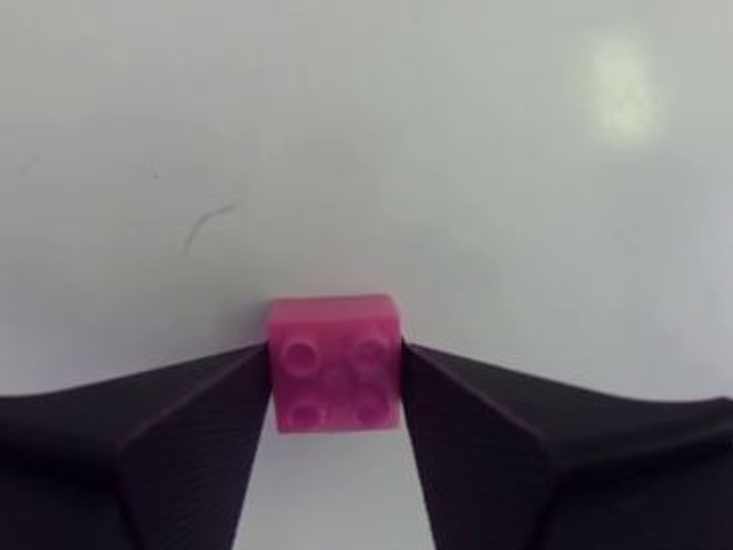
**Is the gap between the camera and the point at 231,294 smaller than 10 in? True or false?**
true

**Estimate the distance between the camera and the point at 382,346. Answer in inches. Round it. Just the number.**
4

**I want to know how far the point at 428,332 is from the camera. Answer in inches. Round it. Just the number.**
5

